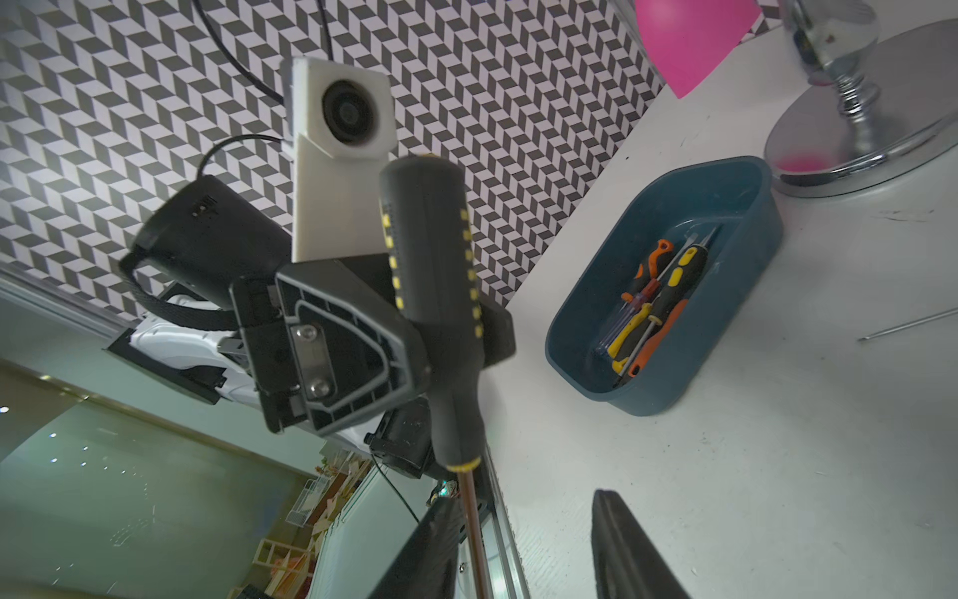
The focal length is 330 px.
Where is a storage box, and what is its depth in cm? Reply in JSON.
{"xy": [766, 218], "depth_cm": 25.5}
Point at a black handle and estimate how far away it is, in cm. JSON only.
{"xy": [429, 249], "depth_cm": 8.7}
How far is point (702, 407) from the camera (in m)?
0.266
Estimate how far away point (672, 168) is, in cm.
46.4
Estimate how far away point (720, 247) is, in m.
0.328
